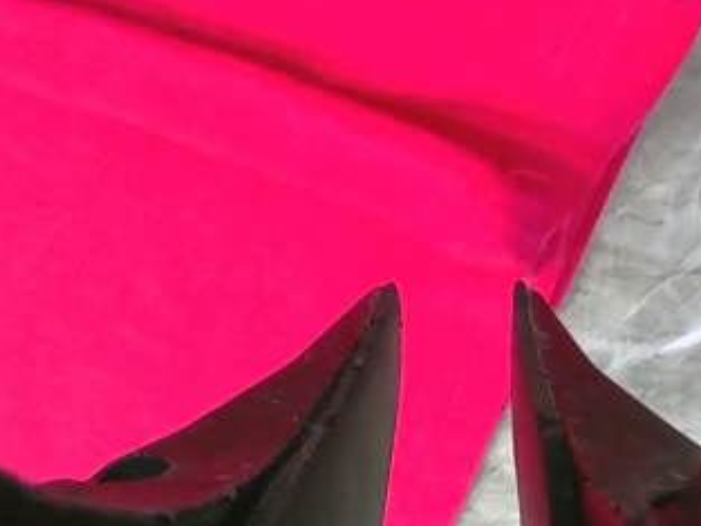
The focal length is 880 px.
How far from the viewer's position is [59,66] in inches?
8.41

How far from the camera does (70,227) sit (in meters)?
0.240

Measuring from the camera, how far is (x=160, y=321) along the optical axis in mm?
251

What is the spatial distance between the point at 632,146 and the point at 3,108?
0.151 meters

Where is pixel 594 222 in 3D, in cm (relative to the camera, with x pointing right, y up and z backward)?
(5.8, 1.0, -20.3)

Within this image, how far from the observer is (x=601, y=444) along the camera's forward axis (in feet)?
0.268

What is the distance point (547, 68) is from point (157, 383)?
0.145m

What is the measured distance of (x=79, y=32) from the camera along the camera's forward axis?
0.207m

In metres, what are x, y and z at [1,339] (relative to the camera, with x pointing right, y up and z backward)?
(-0.097, -0.021, -0.267)

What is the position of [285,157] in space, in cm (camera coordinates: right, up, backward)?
(-1.5, 2.5, -21.2)

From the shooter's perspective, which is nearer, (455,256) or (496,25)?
(496,25)

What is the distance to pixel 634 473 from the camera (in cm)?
7.3

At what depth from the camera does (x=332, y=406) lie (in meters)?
0.097

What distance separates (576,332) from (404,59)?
0.085m

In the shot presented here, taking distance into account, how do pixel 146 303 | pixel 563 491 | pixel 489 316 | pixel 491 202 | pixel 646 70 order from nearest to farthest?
pixel 563 491 → pixel 646 70 → pixel 491 202 → pixel 489 316 → pixel 146 303

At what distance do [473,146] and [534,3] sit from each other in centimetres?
3.7

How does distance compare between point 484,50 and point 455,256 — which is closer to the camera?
point 484,50

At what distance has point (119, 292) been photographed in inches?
9.77

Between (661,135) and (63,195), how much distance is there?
0.490ft

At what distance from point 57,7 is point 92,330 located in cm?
9.2

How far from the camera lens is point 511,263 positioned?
0.695 feet

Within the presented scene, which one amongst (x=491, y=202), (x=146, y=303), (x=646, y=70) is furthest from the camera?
(x=146, y=303)
